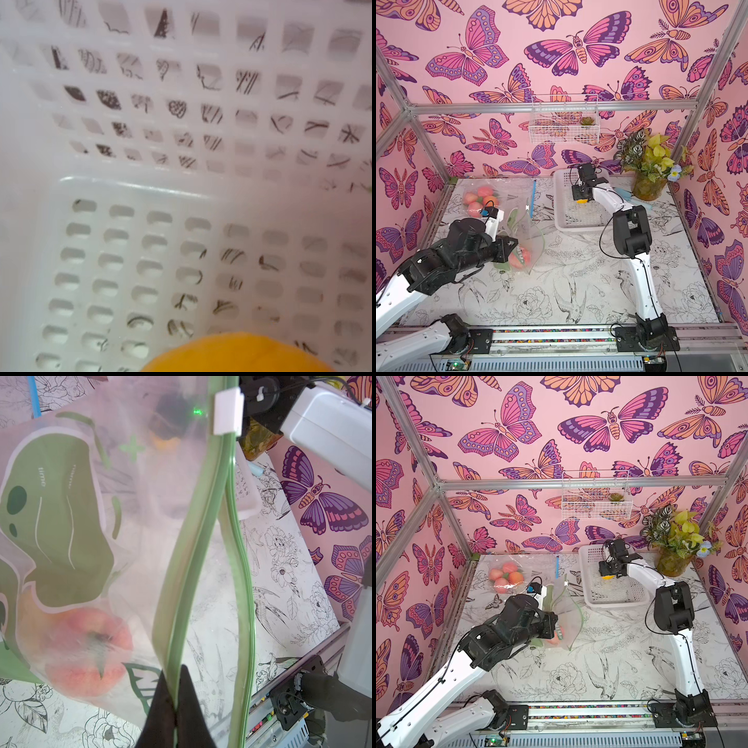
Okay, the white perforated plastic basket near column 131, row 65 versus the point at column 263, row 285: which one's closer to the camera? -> Of the two, the white perforated plastic basket near column 131, row 65 and the point at column 263, row 285, the one nearest the camera is the white perforated plastic basket near column 131, row 65.
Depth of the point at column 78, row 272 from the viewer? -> In this image, the depth of the point at column 78, row 272 is roughly 5.8 inches.
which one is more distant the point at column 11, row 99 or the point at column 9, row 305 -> When the point at column 11, row 99 and the point at column 9, row 305 are compared by camera distance, the farther is the point at column 9, row 305.
